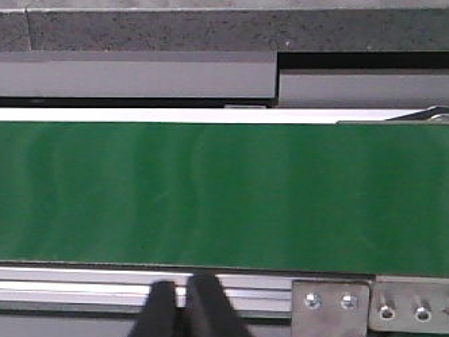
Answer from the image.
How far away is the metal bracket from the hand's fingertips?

7.6 inches

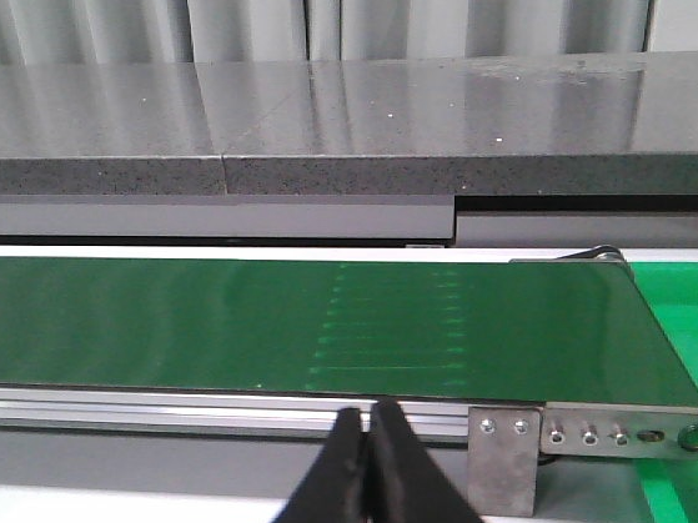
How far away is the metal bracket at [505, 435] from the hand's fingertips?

7.6 inches

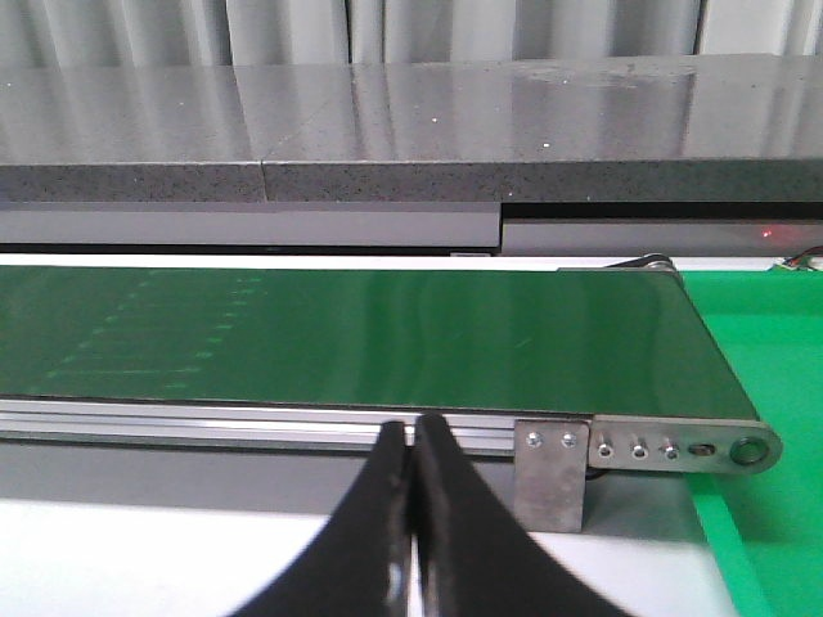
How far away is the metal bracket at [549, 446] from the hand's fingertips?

7.6 inches

